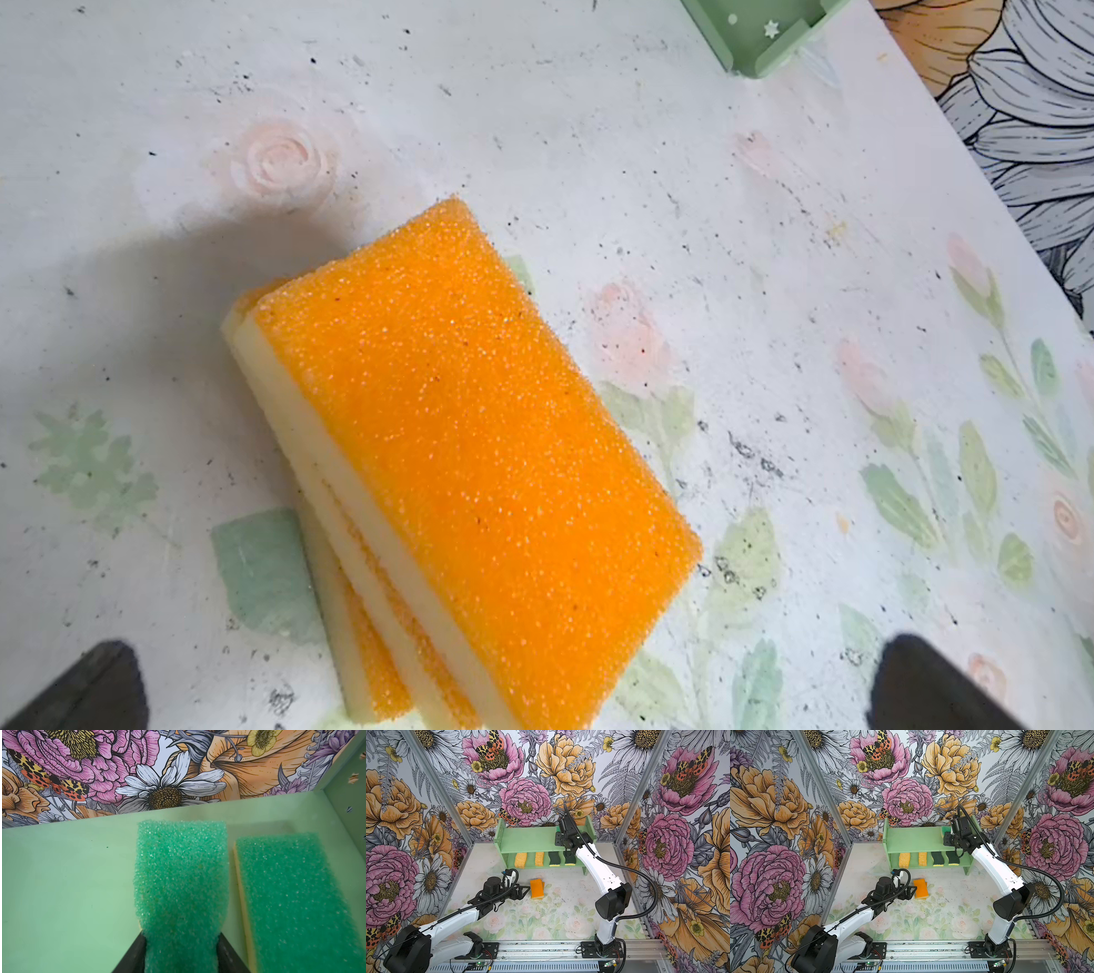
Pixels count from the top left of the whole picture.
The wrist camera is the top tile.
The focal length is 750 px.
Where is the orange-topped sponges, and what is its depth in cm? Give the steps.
Position in the image: (466, 471)
Edge pixels: (333, 263), (619, 674)
Size in pixels = √((619 − 333)² + (674 − 263)²) = 501 px
Physical size ≈ 11.4 cm
Depth = focal length × physical size / size in pixels = 750 × 11.4 / 501 = 17.1 cm
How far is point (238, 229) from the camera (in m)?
0.247
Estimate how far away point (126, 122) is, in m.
0.243
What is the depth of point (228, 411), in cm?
22.0
